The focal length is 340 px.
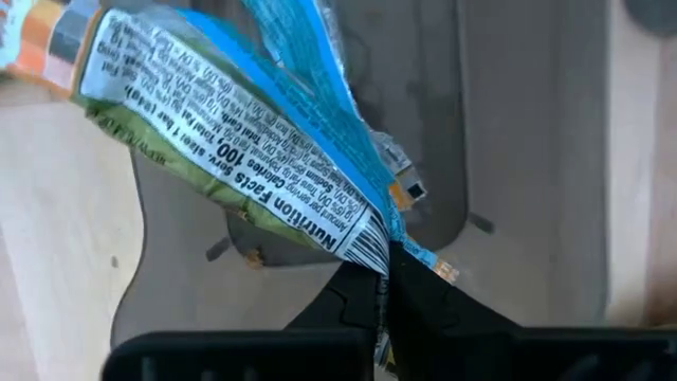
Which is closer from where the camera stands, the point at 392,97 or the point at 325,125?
the point at 325,125

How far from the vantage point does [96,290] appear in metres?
0.184

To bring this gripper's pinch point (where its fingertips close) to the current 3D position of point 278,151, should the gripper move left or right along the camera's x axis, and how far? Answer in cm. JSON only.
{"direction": "left", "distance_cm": 2.6}

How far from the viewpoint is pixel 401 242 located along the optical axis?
10.0 cm

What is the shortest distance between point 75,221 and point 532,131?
23.8 cm

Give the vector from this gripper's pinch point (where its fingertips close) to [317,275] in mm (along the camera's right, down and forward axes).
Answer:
(-22, 23, 69)

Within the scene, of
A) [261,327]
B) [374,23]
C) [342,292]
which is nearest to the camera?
[342,292]

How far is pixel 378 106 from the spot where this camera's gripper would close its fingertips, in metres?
0.083

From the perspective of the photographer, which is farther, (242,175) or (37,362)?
(37,362)

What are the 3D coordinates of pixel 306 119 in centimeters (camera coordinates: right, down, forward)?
(-0.9, -2.0, 9.0)

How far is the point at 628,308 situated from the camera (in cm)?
17.8

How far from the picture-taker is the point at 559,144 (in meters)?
0.166

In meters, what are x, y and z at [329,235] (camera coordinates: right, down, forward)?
(-0.003, 0.010, 0.086)

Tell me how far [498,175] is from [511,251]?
0.131 feet

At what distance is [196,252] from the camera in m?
0.180

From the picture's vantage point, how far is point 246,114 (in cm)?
8.4

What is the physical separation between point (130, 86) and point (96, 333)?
6.75 inches

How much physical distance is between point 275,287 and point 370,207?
0.359 feet

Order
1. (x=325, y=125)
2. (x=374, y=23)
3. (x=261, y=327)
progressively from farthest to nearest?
(x=261, y=327), (x=374, y=23), (x=325, y=125)

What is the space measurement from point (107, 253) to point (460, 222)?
186 mm

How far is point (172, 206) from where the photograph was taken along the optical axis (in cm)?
17.6

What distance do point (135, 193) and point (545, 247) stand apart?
0.212 metres

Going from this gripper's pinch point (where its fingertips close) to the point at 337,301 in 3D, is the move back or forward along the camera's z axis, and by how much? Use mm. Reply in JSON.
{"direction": "back", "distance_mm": 41}

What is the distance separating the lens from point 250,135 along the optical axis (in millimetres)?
84

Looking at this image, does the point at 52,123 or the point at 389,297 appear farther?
the point at 52,123

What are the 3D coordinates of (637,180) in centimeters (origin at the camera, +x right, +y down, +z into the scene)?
(14.7, -0.7, 16.8)

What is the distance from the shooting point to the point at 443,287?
74 millimetres
